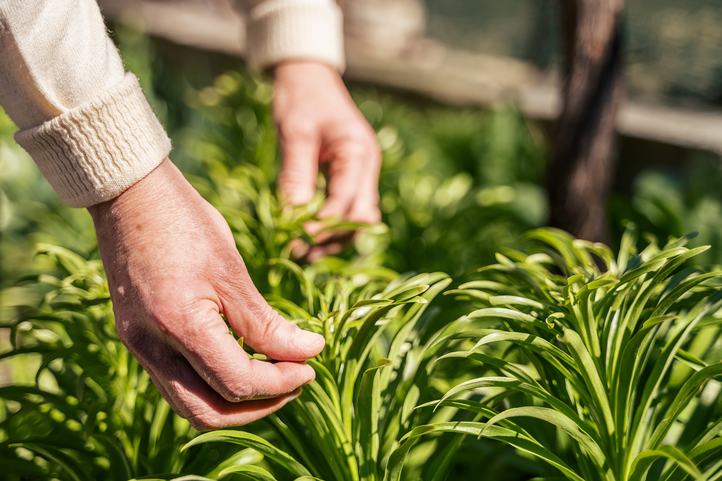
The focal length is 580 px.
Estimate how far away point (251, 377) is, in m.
0.333
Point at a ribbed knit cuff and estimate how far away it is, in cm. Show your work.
Pixel: (99, 146)
Edge pixels: (41, 170), (156, 120)
Size in the image = √((156 − 41)² + (170 − 120)²) = 125 px
Real size ≈ 7.6 cm
Depth = focal length × real size ÷ size in the image = 580 × 7.6 ÷ 125 = 35.3 cm
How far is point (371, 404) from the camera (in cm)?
38.0
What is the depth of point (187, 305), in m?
0.324
